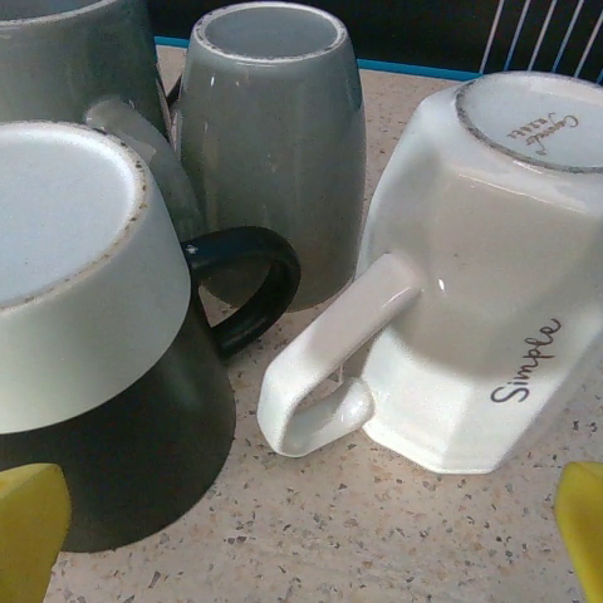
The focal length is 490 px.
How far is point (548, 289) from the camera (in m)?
0.107
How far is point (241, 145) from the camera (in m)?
0.160
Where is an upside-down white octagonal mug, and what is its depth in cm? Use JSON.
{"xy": [528, 277], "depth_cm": 10.5}
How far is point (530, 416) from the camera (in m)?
0.140
